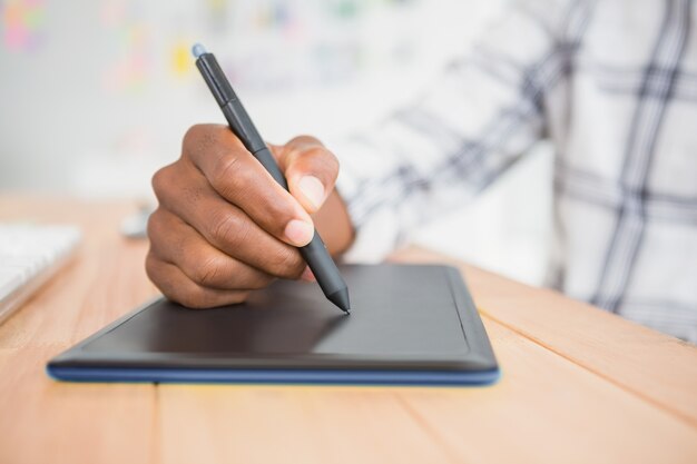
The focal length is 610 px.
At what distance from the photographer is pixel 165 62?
272cm

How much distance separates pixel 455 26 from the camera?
9.61ft

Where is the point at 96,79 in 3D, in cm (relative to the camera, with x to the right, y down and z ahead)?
(-109, -66, 266)

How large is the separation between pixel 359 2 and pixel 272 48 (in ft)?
1.52

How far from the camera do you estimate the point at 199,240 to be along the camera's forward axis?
1.30 feet

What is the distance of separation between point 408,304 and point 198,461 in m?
0.20

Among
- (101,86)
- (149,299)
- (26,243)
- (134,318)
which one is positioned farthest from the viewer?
(101,86)

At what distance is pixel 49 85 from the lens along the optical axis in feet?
8.63

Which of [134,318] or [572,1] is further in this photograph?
[572,1]

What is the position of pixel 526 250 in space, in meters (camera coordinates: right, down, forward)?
(0.88, 0.09, 3.04)

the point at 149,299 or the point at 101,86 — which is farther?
the point at 101,86

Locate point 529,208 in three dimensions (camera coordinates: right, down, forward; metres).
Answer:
(0.93, -0.12, 3.15)

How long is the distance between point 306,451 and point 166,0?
111 inches

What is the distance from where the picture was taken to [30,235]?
606 millimetres

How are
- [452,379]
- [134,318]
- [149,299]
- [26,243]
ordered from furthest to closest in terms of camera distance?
[26,243]
[149,299]
[134,318]
[452,379]

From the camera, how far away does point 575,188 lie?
734mm

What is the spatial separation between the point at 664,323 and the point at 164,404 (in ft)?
1.87

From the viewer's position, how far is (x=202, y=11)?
2.74 m

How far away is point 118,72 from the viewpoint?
2.66 m

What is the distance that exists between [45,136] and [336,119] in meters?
1.30

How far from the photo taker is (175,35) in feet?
8.87

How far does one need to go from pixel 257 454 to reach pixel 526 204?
10.1ft

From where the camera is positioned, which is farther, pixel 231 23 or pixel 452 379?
pixel 231 23
